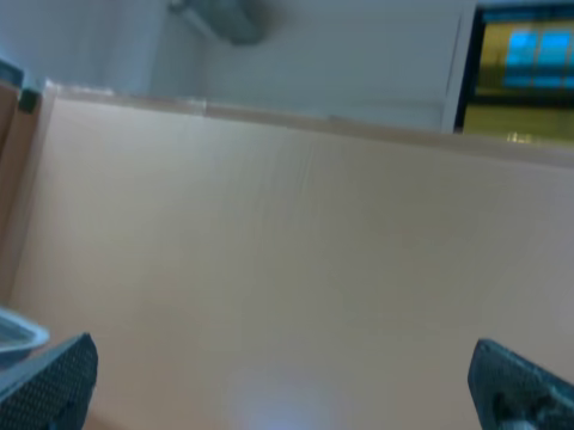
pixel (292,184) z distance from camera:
78.7 centimeters
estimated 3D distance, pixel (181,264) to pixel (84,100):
52.6 centimeters
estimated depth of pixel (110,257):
91.0 centimeters
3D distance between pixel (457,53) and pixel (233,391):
230.1 centimeters
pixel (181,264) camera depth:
84.5 centimeters
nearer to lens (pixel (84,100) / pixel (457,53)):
pixel (84,100)
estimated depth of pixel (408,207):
70.9 centimeters
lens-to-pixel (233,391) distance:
76.8 centimeters
